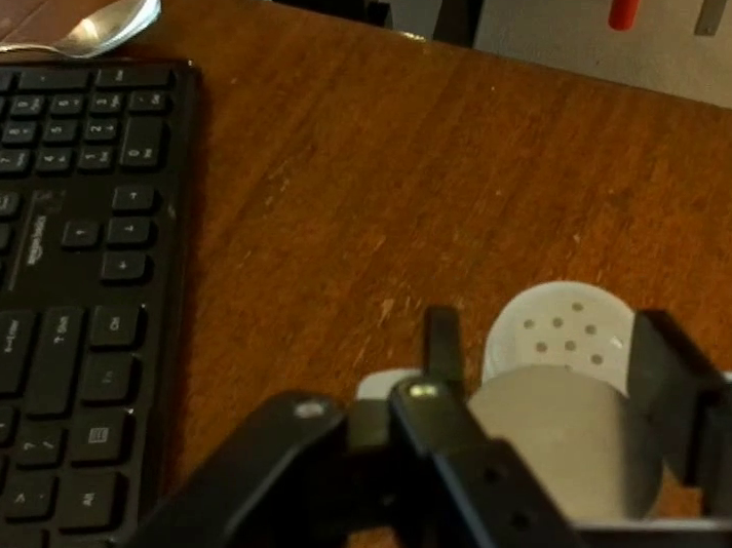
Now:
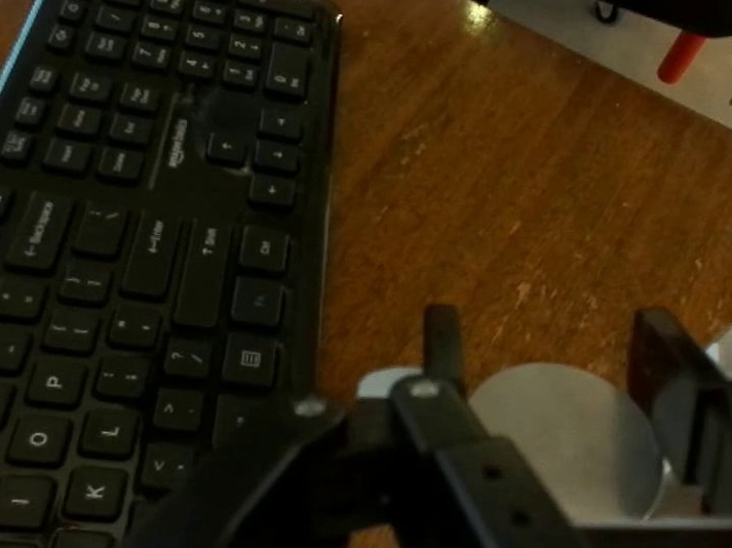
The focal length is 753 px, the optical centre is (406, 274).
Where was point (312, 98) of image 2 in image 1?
[170, 162]
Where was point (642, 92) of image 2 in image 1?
[520, 69]
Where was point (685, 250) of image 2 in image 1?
[562, 227]
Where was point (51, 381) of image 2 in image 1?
out of view
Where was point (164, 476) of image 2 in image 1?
out of view
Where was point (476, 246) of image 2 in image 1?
[339, 272]
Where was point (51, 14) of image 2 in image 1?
out of view
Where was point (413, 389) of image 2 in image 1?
on the gripper
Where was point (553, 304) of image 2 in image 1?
[418, 314]
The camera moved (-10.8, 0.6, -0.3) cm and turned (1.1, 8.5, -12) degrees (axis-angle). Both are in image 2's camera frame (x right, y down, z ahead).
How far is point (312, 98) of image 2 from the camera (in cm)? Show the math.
Match in image 1: (170, 162)
Lens distortion: small
Corrected for the turn = (170, 162) rotated by (-1.1, -8.5, 12) degrees = (72, 109)
Parallax in x = 72 - 312 = -240 px
Pixels from centre = 72 - 406 = -334 px
Depth = (focal length · move right - pixels from centre · move ahead) / parallax = (753 · (-10.8) - (-334) · (-0.3)) / (-240) = (-8132.4 - 100.2) / (-240) = -8232.6 / (-240) = 34.3 cm
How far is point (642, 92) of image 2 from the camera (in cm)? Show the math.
Match in image 1: (520, 69)
Lens distortion: small
Corrected for the turn = (520, 69) rotated by (-1.1, -8.5, 12) degrees = (446, 103)
Parallax in x = 446 - 642 = -196 px
Pixels from centre = 446 - 406 = 40 px
Depth = (focal length · move right - pixels from centre · move ahead) / parallax = (753 · (-10.8) - 40 · (-0.3)) / (-196) = (-8132.4 - (-12)) / (-196) = -8120.4 / (-196) = 41.4 cm
